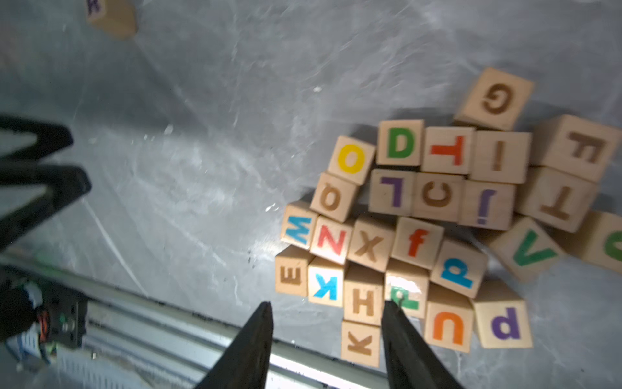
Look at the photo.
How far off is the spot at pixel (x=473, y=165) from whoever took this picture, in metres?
About 0.141 metres from the camera.

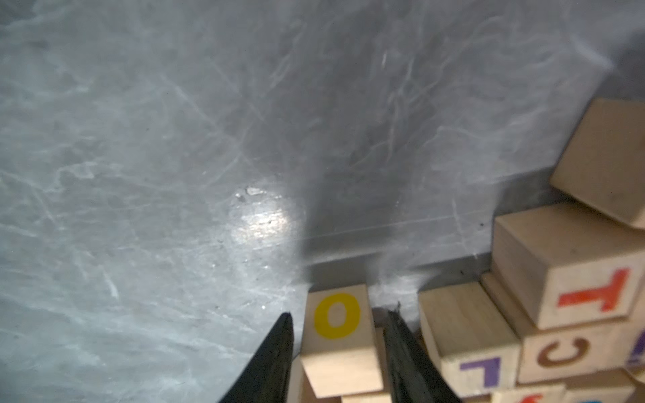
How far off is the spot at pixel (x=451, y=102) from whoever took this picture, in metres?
About 0.077 metres from the camera.

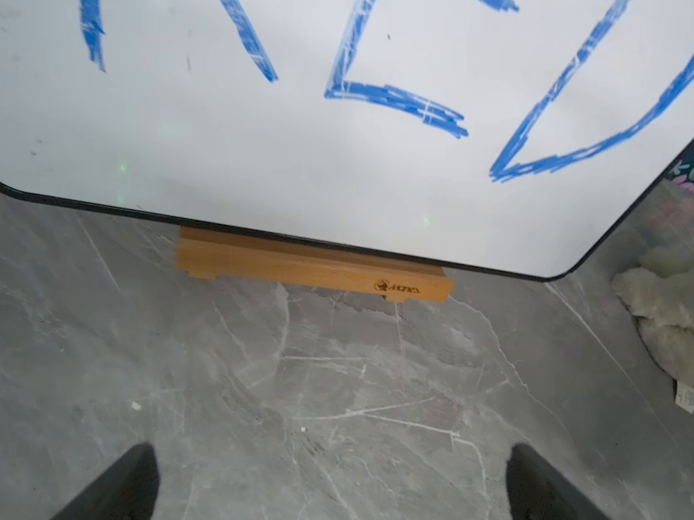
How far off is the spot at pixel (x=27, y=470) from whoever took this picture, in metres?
About 0.202 metres from the camera.

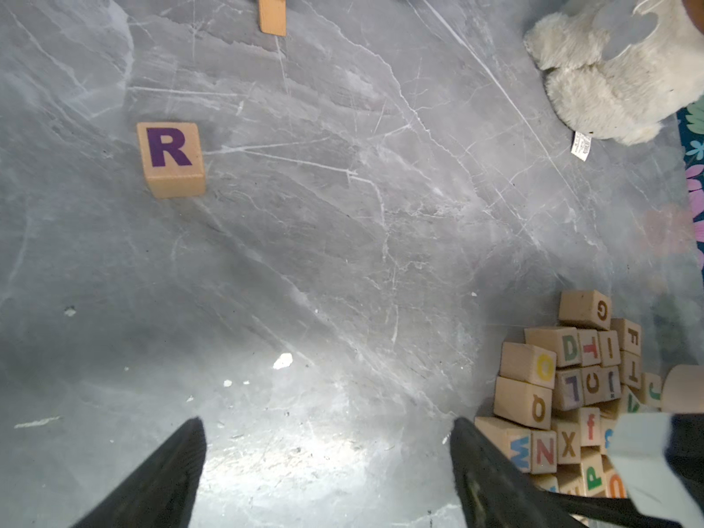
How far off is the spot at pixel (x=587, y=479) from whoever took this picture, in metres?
About 0.260 metres from the camera.

